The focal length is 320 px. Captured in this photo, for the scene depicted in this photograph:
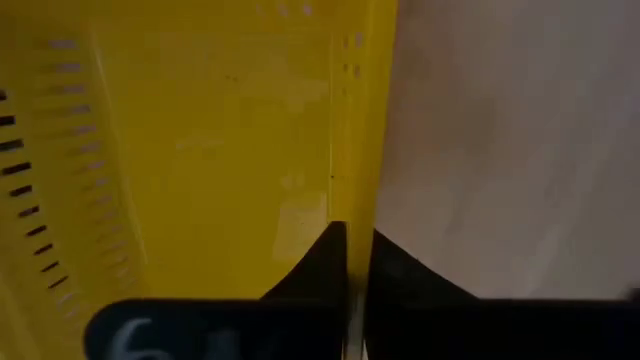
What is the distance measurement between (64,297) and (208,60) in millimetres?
118

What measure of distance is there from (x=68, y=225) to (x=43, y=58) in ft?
0.222

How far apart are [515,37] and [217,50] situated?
0.110 m

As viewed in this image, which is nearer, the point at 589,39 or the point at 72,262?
the point at 589,39

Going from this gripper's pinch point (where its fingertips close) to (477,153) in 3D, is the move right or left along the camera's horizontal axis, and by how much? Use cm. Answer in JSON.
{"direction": "right", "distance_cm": 5.1}

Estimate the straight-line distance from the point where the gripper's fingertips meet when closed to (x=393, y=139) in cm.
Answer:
4.4

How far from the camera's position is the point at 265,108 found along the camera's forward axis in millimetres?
133

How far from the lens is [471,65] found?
0.116 meters

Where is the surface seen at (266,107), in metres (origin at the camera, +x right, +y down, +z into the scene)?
(-0.023, -0.031, 0.133)

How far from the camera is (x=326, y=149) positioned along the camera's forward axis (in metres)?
0.137

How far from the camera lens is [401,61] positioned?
0.385ft

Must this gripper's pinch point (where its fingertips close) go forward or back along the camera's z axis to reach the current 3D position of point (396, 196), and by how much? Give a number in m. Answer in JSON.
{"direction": "forward", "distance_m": 0.027}

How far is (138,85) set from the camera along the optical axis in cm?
13.5

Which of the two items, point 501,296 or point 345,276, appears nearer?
point 345,276

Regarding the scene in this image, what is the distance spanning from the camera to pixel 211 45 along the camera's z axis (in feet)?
0.413

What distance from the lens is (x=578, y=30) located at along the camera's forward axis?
110 mm

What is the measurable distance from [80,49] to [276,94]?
0.082m

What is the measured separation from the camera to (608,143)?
0.122 metres

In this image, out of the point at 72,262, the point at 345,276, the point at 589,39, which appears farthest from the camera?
the point at 72,262

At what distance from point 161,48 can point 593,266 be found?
0.673ft

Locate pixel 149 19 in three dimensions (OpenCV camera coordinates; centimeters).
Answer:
(-6.7, -6.4, 12.4)

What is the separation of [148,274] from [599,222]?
214mm

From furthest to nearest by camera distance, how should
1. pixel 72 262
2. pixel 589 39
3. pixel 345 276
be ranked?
pixel 72 262 > pixel 589 39 > pixel 345 276

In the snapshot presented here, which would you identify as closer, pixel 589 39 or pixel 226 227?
pixel 589 39

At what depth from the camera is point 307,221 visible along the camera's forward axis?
0.150m

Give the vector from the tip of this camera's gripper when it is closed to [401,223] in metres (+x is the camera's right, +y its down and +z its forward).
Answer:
(0.024, -0.002, 0.031)

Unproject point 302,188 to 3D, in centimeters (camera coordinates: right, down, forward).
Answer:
(-0.9, 0.2, 14.4)
